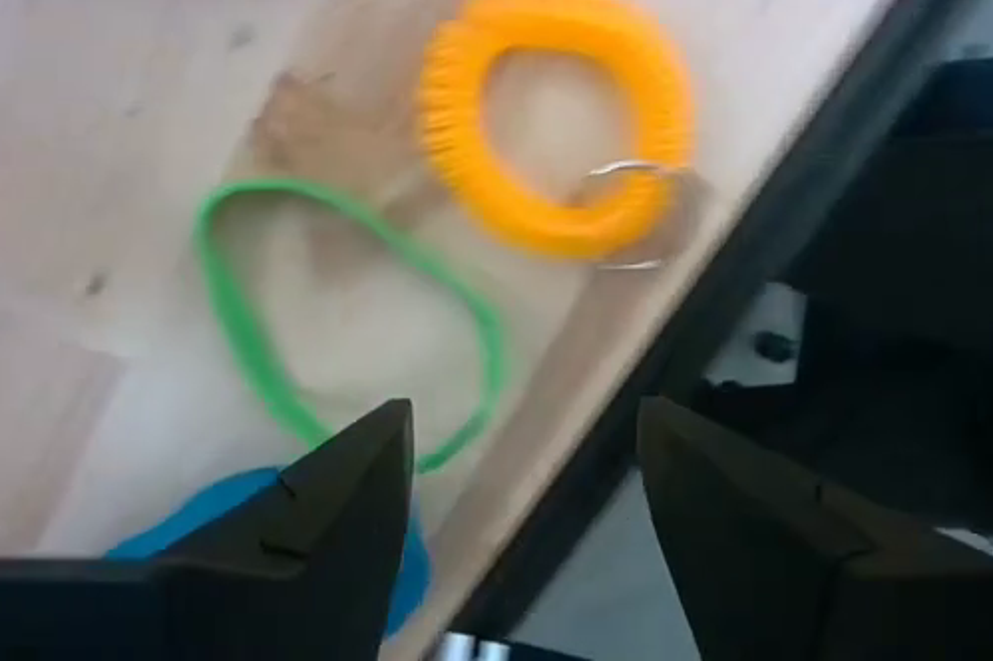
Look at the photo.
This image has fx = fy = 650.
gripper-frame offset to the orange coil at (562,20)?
0.5 cm to the right; 6.4 cm up; 2.4 cm forward
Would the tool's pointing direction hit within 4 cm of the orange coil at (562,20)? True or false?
false
